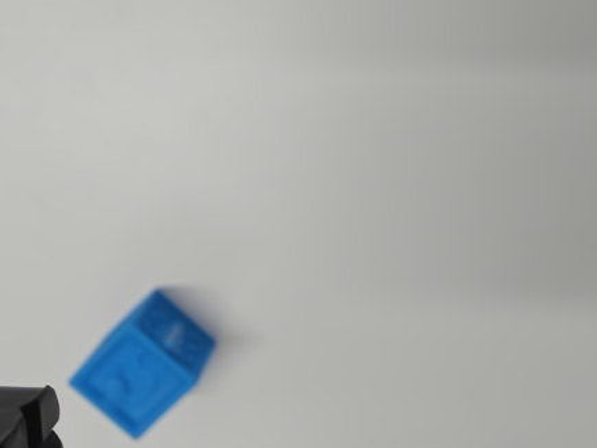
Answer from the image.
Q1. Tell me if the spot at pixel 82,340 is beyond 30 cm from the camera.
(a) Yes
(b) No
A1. (a)

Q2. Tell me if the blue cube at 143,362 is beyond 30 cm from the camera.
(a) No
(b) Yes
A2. (b)

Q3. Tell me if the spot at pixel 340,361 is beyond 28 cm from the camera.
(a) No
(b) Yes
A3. (b)

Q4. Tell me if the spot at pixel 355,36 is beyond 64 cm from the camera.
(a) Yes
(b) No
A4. (b)

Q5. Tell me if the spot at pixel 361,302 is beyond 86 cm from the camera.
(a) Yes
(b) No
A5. (b)

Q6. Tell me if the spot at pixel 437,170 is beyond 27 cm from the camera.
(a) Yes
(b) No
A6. (a)

